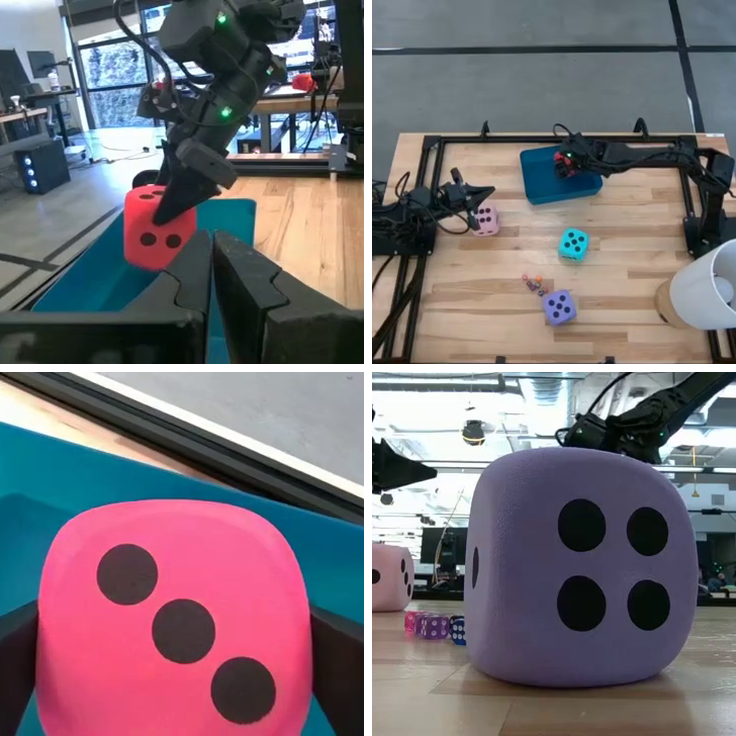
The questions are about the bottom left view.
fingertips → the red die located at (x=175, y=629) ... 2.4 cm
